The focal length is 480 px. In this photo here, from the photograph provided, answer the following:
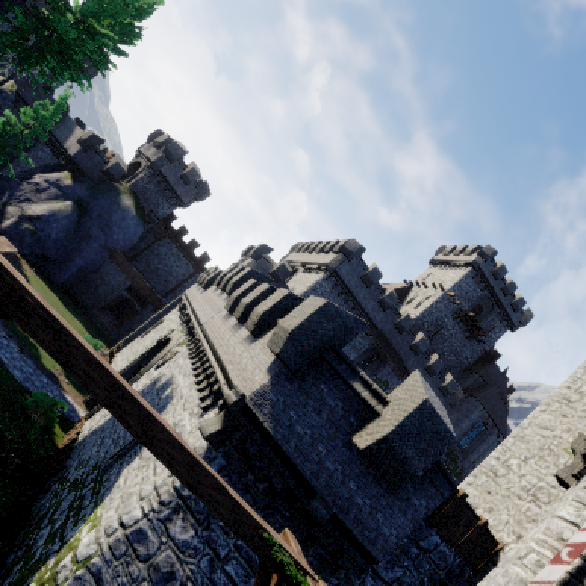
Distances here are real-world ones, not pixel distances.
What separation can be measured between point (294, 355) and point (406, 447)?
3.42m

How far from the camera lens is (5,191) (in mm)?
46564

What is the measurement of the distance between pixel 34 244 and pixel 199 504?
39196mm

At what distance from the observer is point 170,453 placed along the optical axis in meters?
6.24

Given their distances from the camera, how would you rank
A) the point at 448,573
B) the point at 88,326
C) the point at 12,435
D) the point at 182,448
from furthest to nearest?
the point at 88,326 → the point at 12,435 → the point at 448,573 → the point at 182,448

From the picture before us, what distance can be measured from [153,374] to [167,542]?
13462 millimetres

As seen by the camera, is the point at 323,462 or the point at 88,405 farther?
the point at 88,405

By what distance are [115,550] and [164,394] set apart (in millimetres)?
8351

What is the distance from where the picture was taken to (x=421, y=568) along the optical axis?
39.9 feet

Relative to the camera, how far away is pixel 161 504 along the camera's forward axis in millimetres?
11627

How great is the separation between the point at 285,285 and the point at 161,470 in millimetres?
37556

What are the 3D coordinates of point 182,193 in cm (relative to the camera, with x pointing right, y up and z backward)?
(-1161, 1057, -5472)

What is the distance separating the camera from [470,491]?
15055mm

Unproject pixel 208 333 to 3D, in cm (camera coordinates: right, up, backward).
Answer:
(-348, -181, -2089)

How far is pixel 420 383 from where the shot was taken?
10.7 m

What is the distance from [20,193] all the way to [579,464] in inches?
1894

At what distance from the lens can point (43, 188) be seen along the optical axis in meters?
46.8

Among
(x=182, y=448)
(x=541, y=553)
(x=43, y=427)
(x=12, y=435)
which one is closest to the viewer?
(x=182, y=448)

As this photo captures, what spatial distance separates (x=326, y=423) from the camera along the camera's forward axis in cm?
1108

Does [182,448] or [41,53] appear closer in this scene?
[182,448]

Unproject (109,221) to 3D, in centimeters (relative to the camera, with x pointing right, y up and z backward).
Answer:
(-1718, 657, -4891)

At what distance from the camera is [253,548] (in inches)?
260

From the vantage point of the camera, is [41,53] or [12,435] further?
[41,53]
